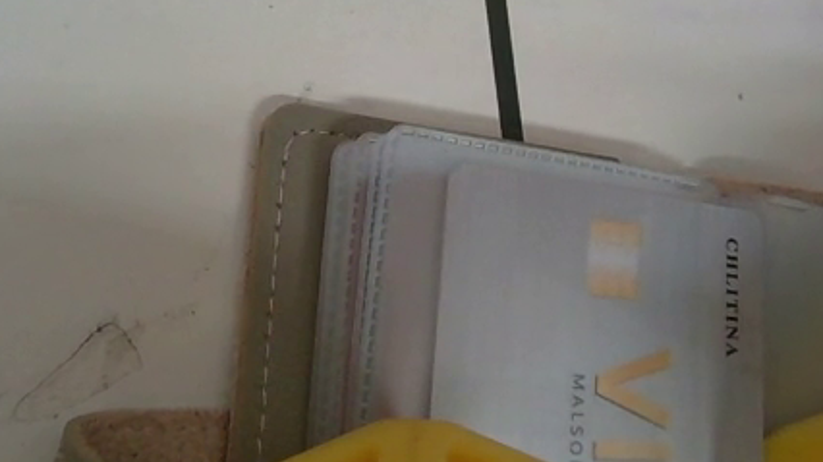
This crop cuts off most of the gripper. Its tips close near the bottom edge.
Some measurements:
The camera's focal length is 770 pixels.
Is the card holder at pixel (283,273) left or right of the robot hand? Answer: left
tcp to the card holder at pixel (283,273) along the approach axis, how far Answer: 1.6 centimeters ahead.
